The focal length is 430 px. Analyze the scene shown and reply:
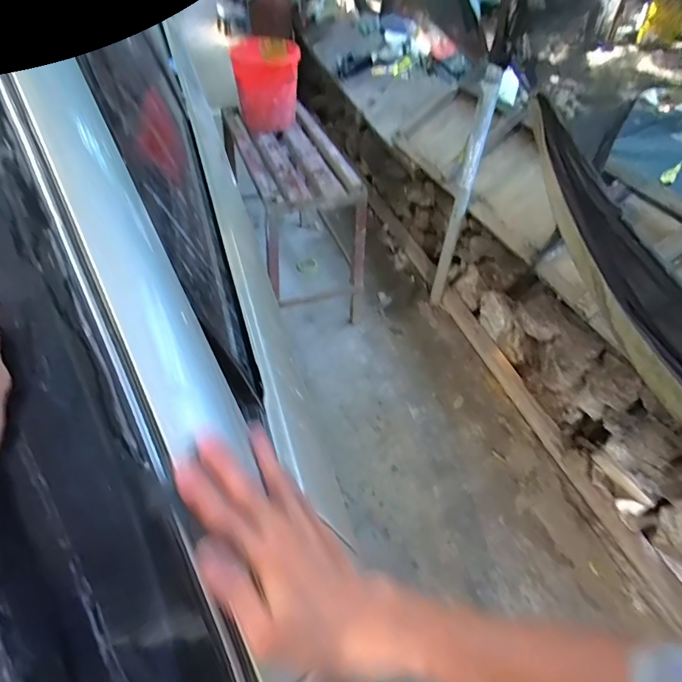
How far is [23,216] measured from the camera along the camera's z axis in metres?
0.320

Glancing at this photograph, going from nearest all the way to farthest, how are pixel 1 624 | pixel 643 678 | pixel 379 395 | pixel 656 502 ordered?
pixel 1 624 < pixel 643 678 < pixel 656 502 < pixel 379 395

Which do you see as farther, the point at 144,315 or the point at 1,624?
the point at 144,315

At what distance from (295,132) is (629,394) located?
56.97 inches

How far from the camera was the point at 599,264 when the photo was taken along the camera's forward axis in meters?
1.061

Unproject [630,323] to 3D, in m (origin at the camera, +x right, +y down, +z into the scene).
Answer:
(0.669, -0.040, 0.992)

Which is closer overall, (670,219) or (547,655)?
(547,655)

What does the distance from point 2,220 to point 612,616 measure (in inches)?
62.59

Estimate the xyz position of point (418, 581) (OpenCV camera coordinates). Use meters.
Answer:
(0.220, 0.684, 1.224)

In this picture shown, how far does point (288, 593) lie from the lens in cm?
28.1

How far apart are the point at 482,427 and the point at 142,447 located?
4.848ft

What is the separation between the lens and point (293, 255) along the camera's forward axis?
87.69 inches

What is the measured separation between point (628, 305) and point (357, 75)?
2.090m

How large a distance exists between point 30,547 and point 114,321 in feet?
0.500

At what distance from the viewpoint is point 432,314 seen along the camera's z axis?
1.947 metres

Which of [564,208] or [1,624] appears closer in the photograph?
[1,624]

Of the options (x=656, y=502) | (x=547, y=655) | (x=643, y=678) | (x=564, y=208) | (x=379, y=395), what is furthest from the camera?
(x=379, y=395)

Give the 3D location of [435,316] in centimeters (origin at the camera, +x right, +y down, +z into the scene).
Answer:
(42.7, -11.1, 193.7)

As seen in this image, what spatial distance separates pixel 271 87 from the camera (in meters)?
1.487

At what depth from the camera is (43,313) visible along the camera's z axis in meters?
0.306

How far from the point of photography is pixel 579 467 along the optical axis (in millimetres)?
1399

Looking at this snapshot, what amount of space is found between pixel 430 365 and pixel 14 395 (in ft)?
5.345

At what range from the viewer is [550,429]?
151.0 centimetres
